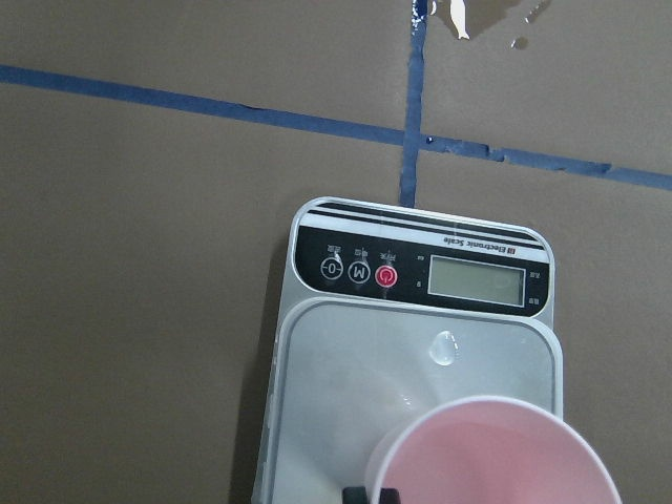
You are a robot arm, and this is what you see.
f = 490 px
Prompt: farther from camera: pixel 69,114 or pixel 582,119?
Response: Of the two, pixel 69,114 and pixel 582,119, the farther is pixel 582,119.

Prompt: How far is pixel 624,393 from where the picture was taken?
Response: Pixel 624,393 has a depth from the camera of 291 millimetres.

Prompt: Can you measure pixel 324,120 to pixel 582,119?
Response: Pixel 324,120 and pixel 582,119 sit about 168 millimetres from each other.

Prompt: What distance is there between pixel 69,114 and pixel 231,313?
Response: distance from pixel 69,114 to pixel 231,313 is roughly 143 millimetres

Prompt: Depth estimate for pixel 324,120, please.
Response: Along the camera's viewing axis, pixel 324,120 is 291 millimetres out.

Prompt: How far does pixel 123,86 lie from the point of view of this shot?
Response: By my estimate, pixel 123,86 is 277 millimetres from the camera.

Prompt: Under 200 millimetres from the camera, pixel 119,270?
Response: No

